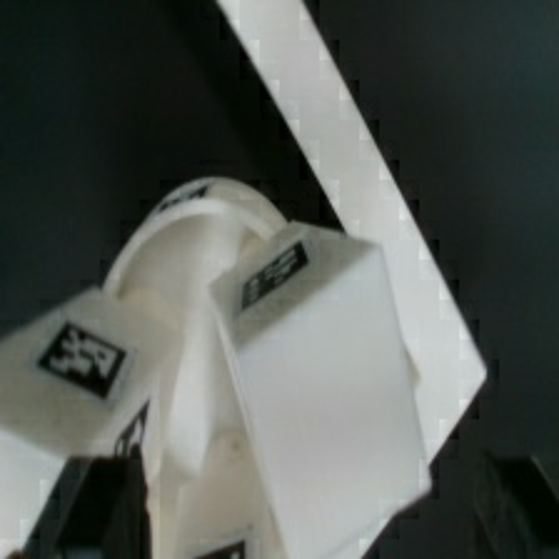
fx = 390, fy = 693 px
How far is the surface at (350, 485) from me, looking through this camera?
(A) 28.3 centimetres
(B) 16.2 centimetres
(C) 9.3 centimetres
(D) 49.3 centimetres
C
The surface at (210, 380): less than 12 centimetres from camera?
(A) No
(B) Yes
A
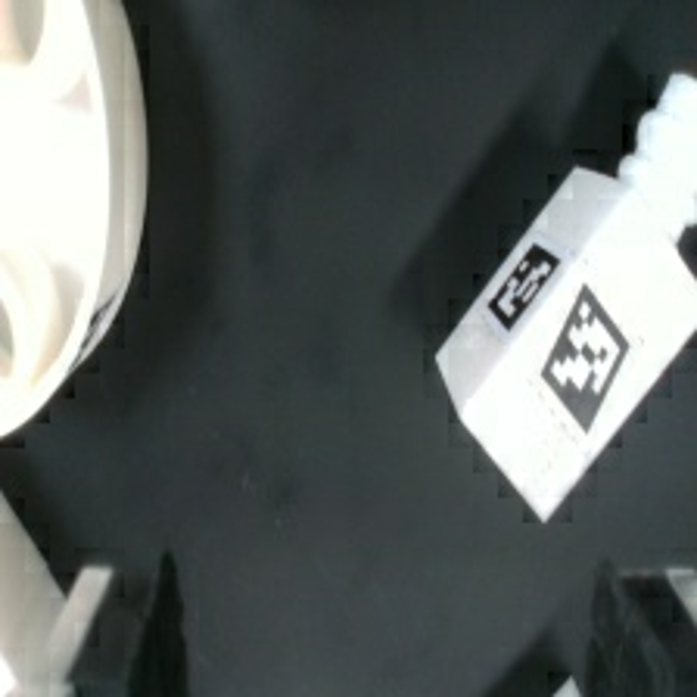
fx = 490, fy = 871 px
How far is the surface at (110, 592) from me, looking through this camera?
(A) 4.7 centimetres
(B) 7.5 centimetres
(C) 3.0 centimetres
B
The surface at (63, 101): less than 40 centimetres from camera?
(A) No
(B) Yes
B
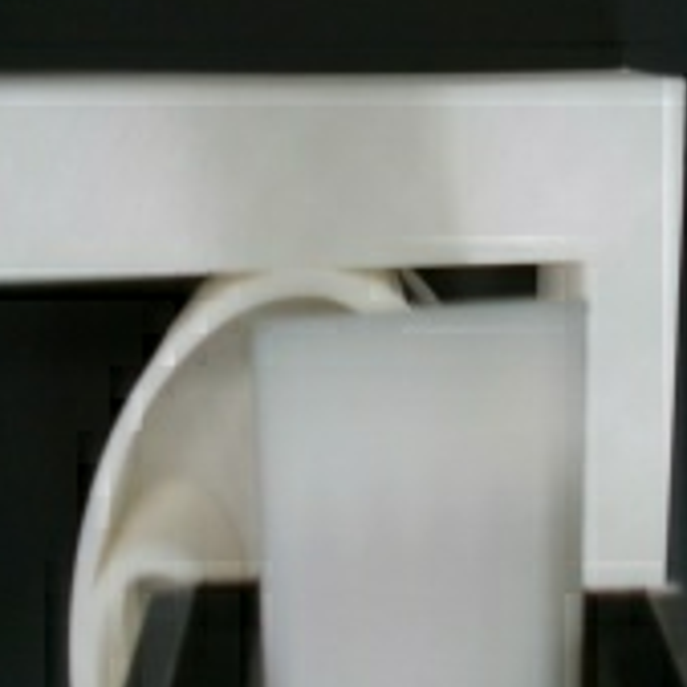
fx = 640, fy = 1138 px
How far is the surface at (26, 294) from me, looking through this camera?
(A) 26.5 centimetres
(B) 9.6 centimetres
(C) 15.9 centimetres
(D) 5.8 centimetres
C
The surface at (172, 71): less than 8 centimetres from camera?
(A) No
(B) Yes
A
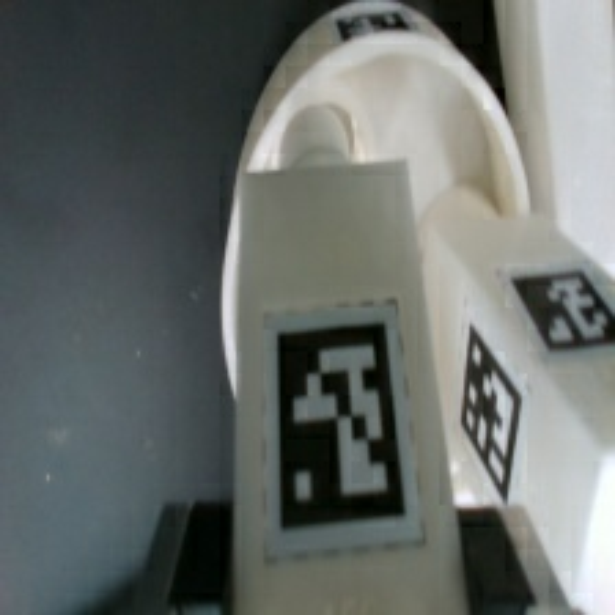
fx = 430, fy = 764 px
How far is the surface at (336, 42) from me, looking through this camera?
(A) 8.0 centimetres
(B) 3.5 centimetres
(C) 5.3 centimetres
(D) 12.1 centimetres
D
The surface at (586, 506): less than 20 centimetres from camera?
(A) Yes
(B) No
A
